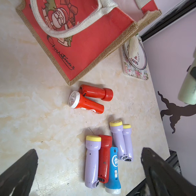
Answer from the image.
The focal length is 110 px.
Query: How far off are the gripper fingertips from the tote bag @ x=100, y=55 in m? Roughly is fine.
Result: 0.19 m
